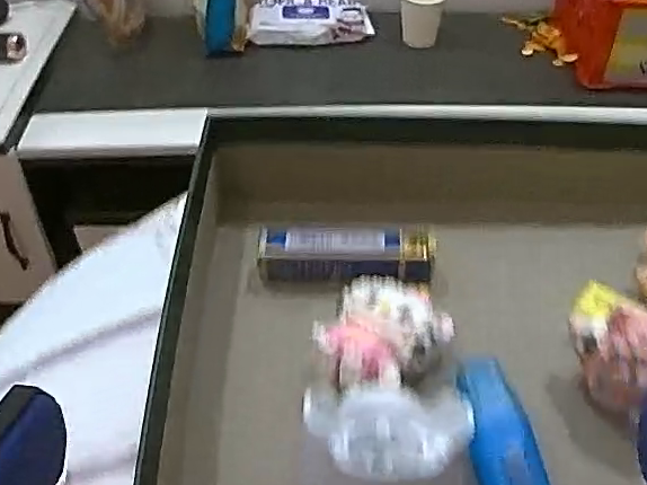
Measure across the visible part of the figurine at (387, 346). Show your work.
Real span ≈ 4.4 cm
Edges: (340, 299), (418, 377)
Span in pixels = sqrt((418 - 340)^2 + (377 - 299)^2) = 110 px
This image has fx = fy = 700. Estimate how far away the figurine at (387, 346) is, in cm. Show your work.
Depth = focal length * real span / span in pixels = 700 * 4.4 / 110 = 28.0 cm
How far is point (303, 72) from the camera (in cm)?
102.6
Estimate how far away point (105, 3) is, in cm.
102.9
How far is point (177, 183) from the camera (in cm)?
96.3
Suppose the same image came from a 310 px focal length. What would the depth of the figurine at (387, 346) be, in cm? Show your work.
Depth = focal length * real span / span in pixels = 310 * 4.4 / 110 = 12.4 cm
